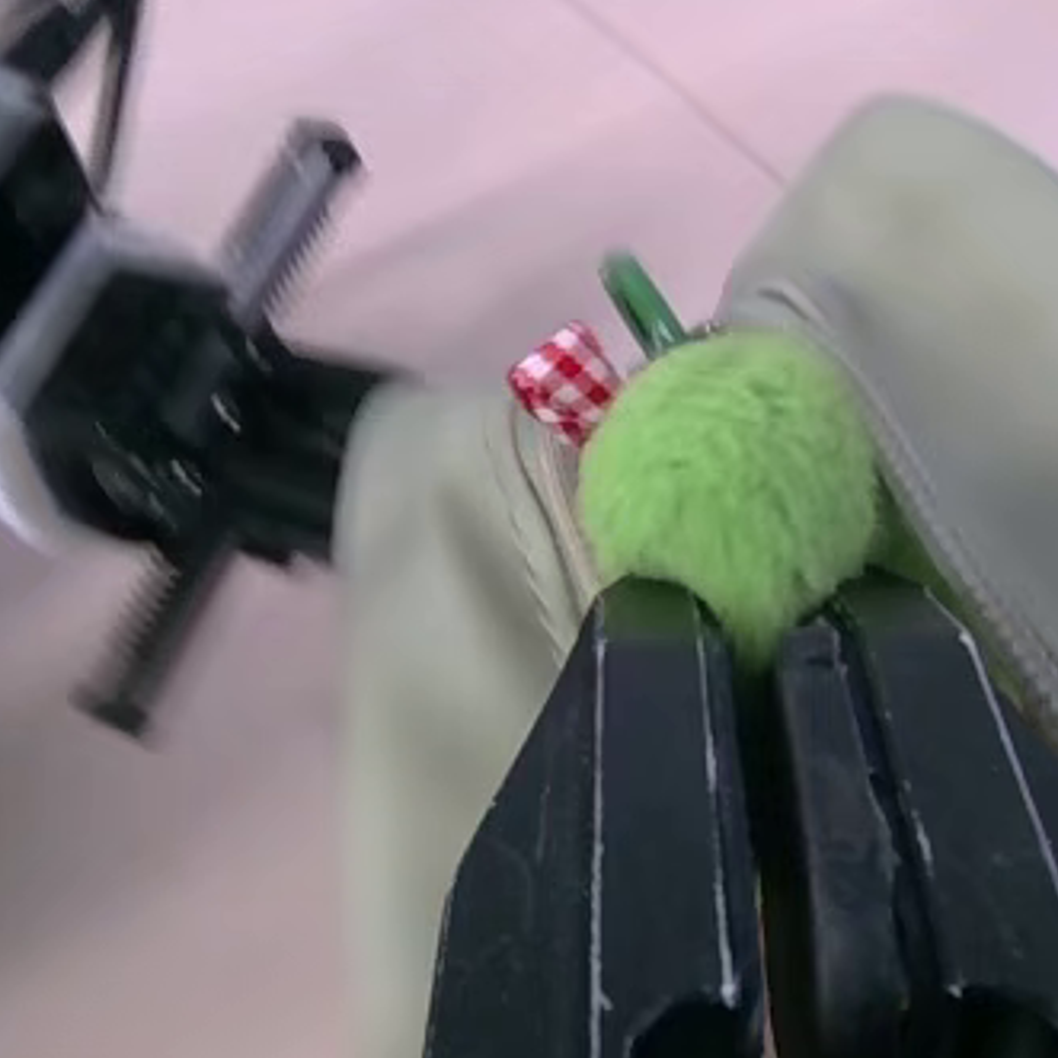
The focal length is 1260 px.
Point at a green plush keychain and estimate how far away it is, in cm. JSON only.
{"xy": [730, 474], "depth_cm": 8.8}
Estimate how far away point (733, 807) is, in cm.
6.6
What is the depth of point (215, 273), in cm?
22.8
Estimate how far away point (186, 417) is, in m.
0.215
